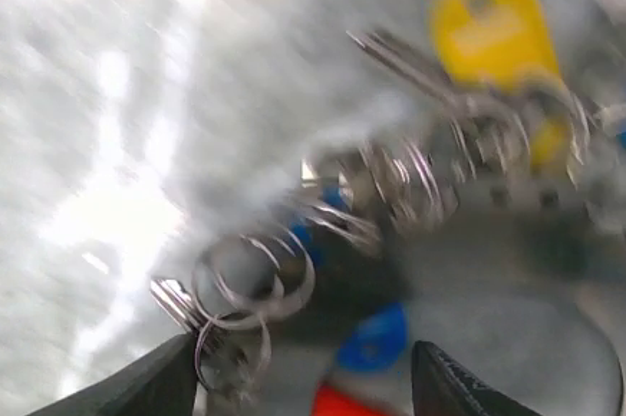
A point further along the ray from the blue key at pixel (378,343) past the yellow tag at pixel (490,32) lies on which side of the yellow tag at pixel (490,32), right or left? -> right
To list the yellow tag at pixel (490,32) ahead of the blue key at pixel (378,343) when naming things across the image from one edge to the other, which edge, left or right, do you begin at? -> right
